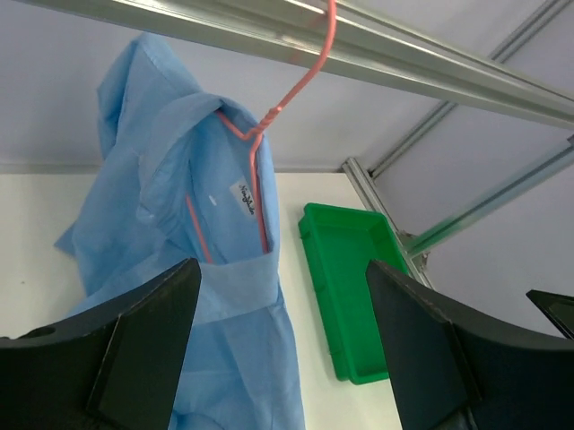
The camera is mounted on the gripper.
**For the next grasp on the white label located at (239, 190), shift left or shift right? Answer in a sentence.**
From the hand's current position, the white label located at (239, 190) is to the left.

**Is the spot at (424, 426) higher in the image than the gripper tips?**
No.

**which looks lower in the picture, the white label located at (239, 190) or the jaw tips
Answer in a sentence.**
The jaw tips are lower in the picture.

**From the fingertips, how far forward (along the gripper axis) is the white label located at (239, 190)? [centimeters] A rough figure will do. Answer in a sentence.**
Along the tool axis, the white label located at (239, 190) sits beyond the tool tip by 10 cm.

